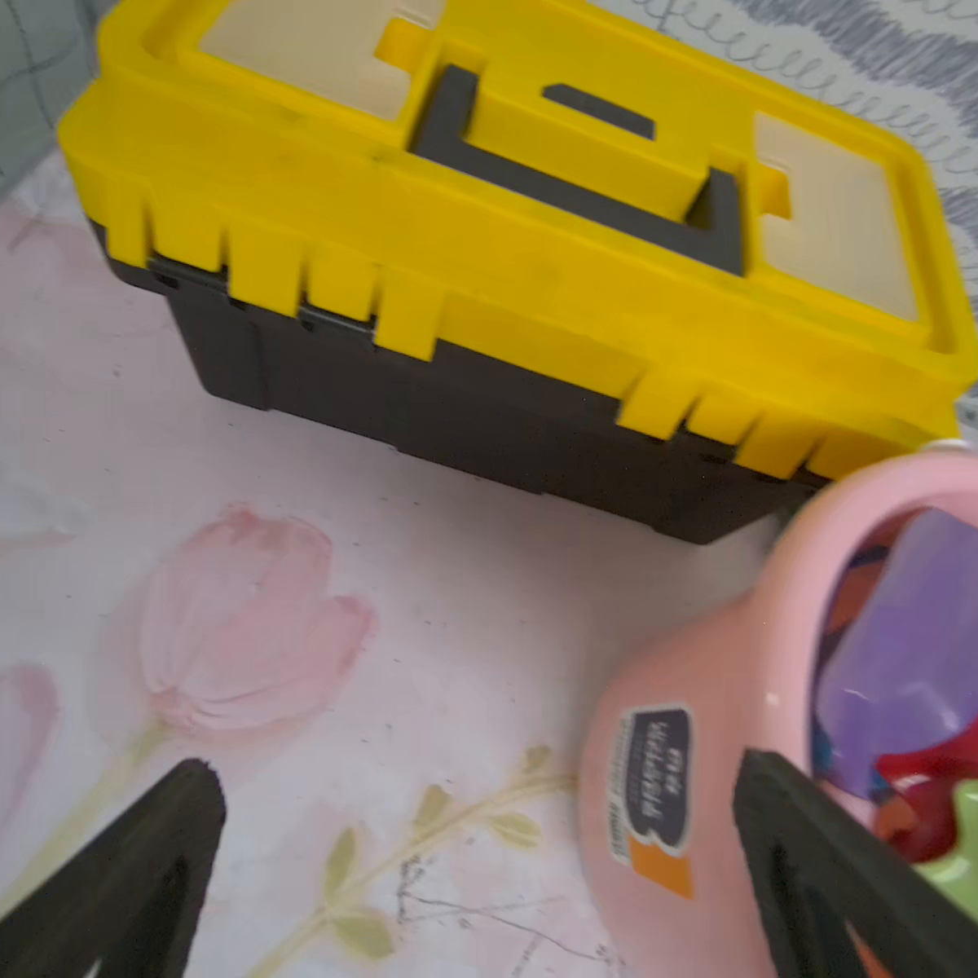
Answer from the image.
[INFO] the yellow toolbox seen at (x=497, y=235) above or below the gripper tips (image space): above
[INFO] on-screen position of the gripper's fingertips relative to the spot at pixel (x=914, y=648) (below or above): below
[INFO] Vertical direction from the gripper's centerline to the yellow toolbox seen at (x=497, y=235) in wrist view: up
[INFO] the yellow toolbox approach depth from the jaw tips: 0.14 metres
